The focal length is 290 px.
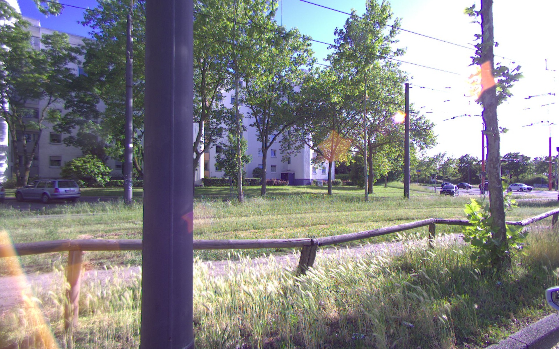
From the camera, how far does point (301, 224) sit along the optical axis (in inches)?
342

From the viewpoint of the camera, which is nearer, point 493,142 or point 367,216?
point 493,142

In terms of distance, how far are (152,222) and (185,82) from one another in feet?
24.9

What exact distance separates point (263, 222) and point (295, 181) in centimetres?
4347

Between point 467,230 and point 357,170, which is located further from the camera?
point 357,170

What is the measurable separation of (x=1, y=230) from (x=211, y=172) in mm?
39324

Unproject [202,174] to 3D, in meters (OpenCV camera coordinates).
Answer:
(-12.11, -0.34, 44.00)

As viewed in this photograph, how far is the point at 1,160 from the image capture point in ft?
96.3

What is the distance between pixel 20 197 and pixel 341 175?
59.0m

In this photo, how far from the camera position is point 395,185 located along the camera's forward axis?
58089mm

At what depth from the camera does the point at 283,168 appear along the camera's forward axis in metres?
54.4

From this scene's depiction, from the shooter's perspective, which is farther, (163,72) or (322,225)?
(322,225)

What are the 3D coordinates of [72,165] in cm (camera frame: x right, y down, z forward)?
(-2308, -123, 3163)

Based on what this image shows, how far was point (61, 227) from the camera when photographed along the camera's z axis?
306 inches

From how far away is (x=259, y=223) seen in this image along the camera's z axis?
8.42 meters

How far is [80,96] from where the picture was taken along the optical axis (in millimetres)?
25955

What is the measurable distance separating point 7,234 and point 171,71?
7.04 meters

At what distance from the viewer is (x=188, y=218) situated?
975 centimetres

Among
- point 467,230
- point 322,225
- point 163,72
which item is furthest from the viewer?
point 322,225

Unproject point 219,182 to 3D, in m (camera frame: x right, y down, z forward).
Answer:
(-9.08, 0.78, 41.84)

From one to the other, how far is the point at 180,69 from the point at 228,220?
707 cm

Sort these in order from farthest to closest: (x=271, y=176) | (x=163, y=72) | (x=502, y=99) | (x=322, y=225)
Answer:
(x=271, y=176) → (x=322, y=225) → (x=502, y=99) → (x=163, y=72)

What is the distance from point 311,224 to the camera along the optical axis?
863cm
